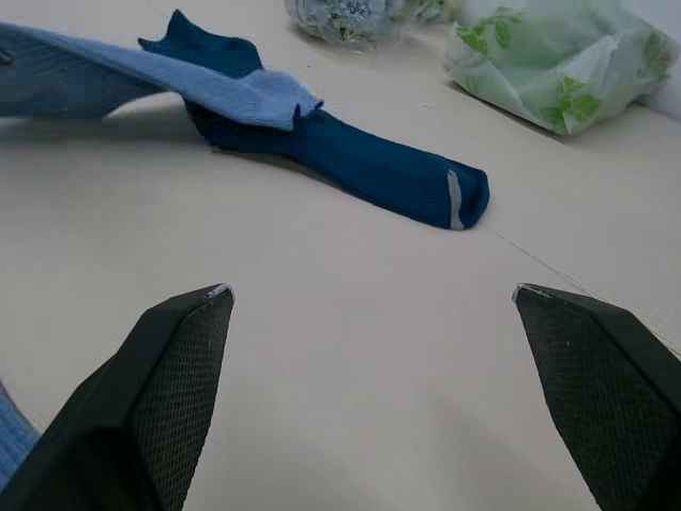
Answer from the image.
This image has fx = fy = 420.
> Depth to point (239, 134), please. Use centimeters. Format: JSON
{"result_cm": 27.7}
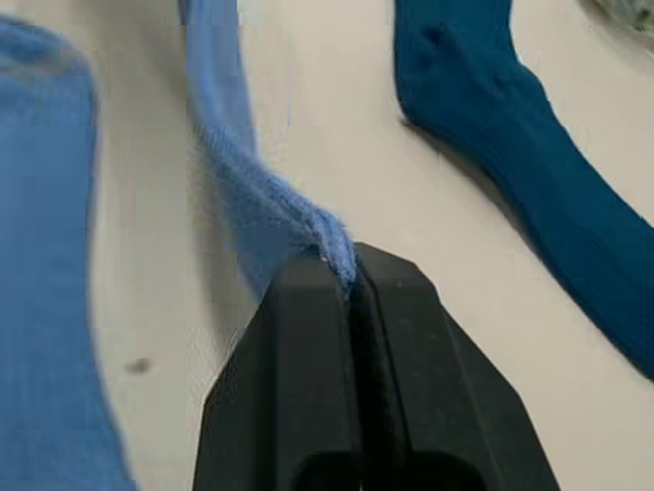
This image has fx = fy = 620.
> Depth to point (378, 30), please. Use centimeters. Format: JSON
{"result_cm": 32.8}
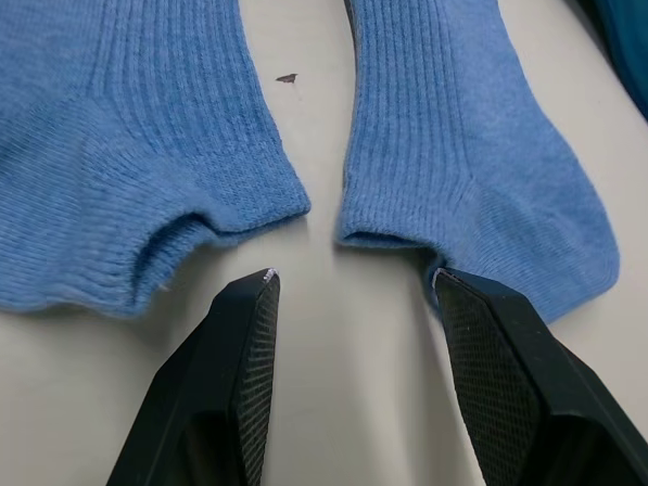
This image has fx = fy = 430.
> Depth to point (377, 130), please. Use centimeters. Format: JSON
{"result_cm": 12.6}
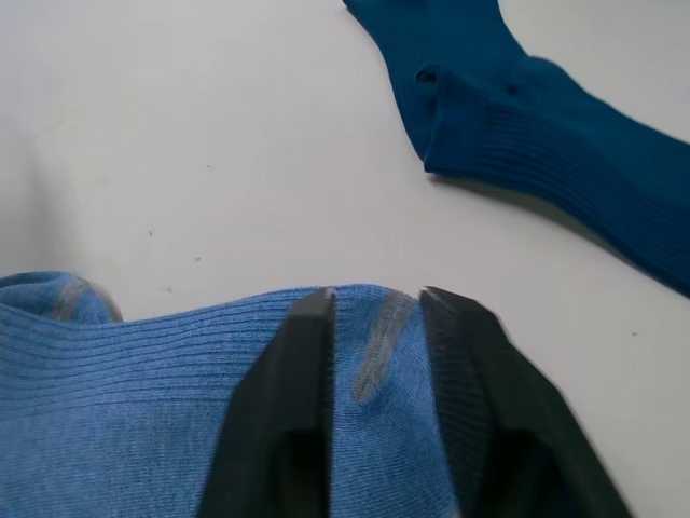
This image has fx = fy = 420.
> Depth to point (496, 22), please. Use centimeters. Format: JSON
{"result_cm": 25.4}
